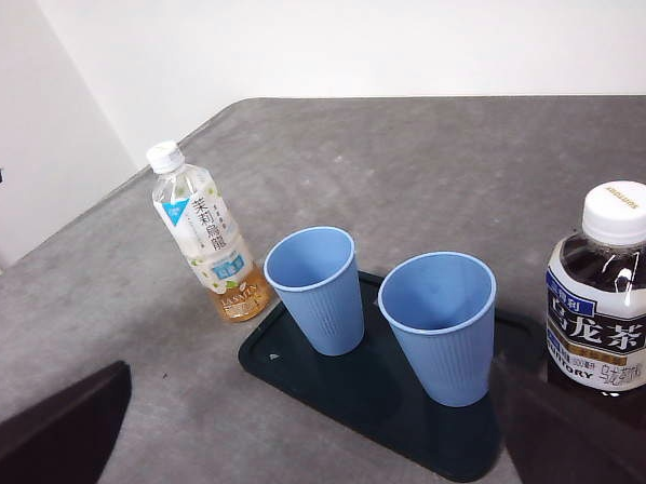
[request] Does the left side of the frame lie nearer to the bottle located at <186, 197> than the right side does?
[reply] yes
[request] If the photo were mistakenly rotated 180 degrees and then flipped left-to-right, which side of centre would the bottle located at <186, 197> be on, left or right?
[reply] left
